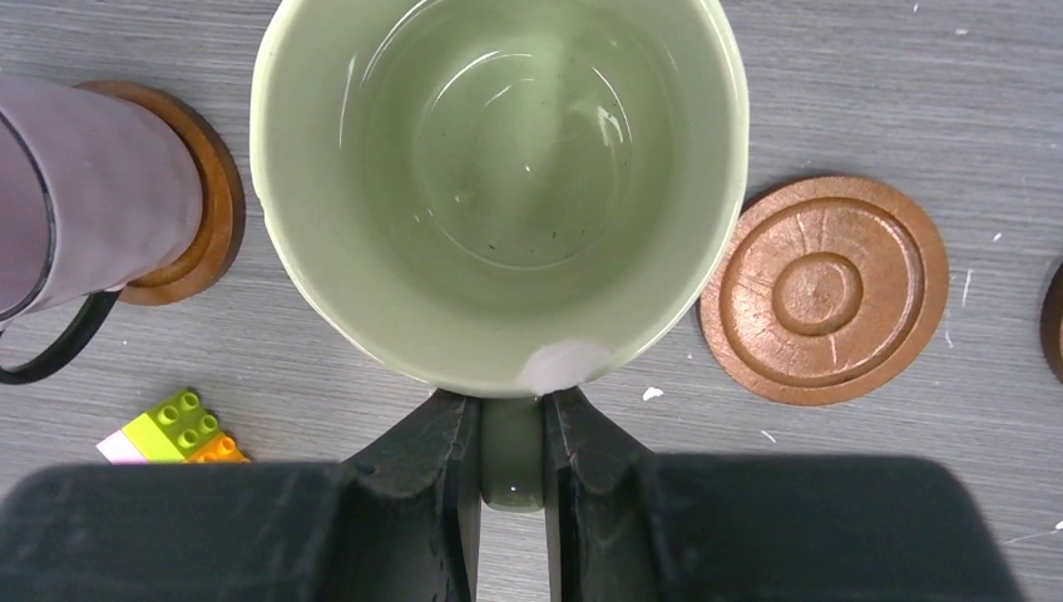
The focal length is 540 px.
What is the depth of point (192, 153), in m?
0.26
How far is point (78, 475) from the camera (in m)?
0.03
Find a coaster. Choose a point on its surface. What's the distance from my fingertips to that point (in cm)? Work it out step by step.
Where the fingertips would meet: pixel (513, 373), depth ≈ 14.9 cm
Coaster: pixel (825, 297), depth ≈ 25.2 cm
Forward = object depth − fingertip depth = 25.2 − 14.9 = 10.3 cm
Right of the fingertips ≈ 14.4 cm
Down from the fingertips ≈ -2.3 cm
Total distance = √(forward² + right² + down²) = √(10.3² + 14.4² + (-2.3)²) = 17.9 cm
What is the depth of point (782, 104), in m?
0.24
